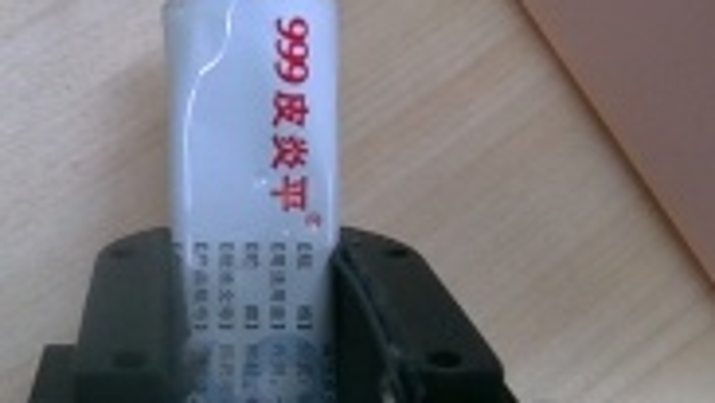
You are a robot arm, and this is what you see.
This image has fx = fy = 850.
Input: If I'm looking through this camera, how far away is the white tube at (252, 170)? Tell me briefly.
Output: Roughly 9.7 cm.
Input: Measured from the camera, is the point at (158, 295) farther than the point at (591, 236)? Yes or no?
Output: no
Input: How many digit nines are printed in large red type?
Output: There are three large red nines.
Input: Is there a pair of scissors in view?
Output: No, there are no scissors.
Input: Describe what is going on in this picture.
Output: A white tube with red and dark printing is held between the black jaws of a gripper. Behind it is a light surface with a wood grain, and a flat brownish panel shows in the top right corner.
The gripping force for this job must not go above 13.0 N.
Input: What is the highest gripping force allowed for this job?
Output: The highest gripping force allowed is 13.0 N.
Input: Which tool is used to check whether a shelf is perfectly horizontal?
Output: A spirit level
